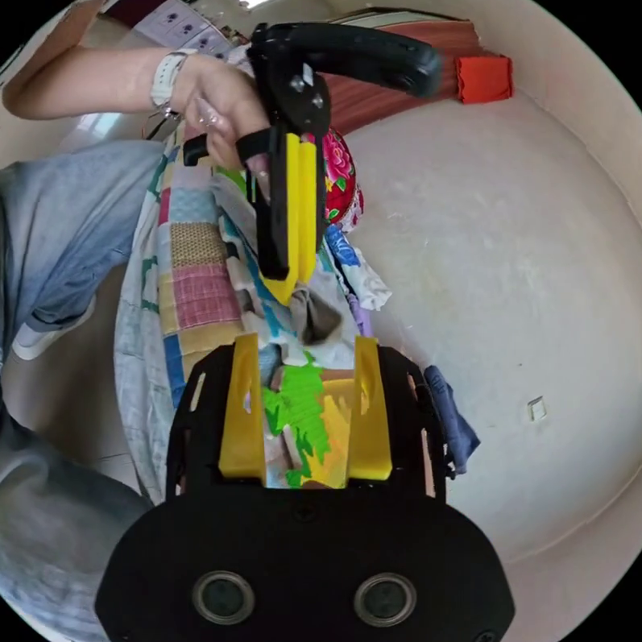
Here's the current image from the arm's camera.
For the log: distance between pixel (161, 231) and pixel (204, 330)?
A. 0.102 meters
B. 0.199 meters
B
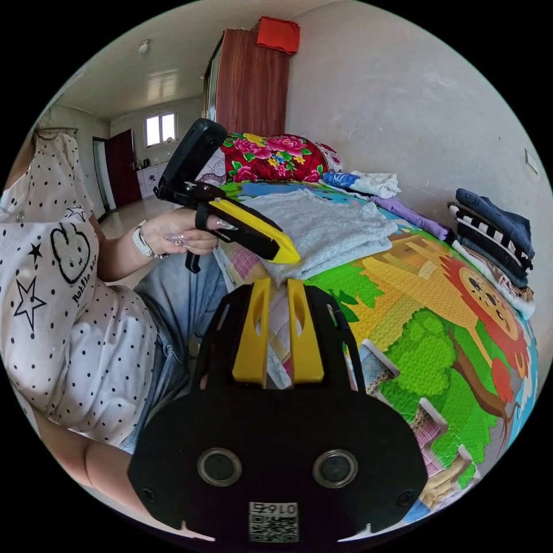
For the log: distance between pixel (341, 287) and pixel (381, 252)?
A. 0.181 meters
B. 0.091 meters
A
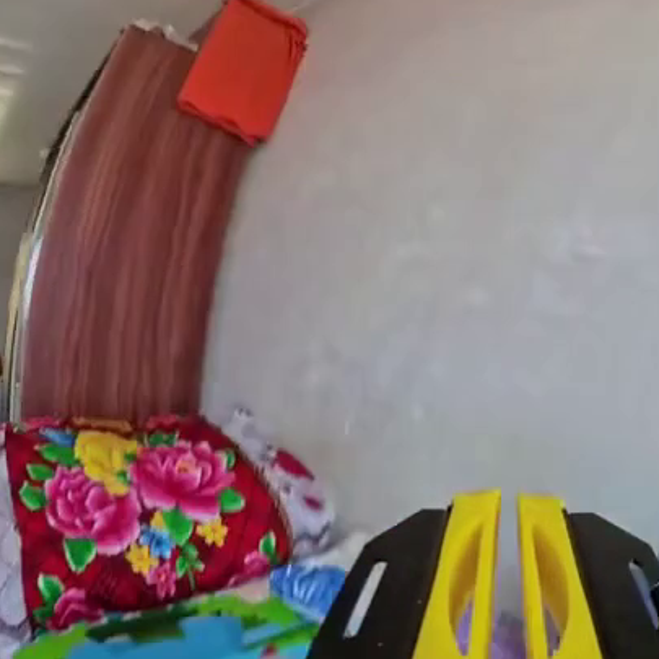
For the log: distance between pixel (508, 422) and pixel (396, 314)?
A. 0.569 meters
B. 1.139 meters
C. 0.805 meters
A
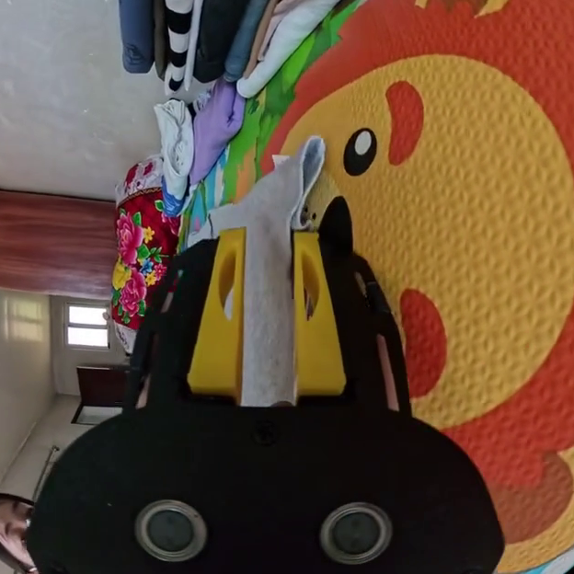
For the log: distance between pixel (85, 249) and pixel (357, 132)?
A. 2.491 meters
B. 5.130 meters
A
